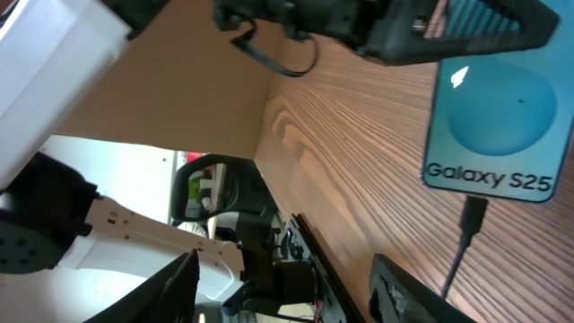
wrist-cam end effector alignment to the phone at [503, 112] ... 0.12 meters right, 0.03 meters up.
the phone at [503, 112] approach depth from the jaw tips ... 0.09 meters.
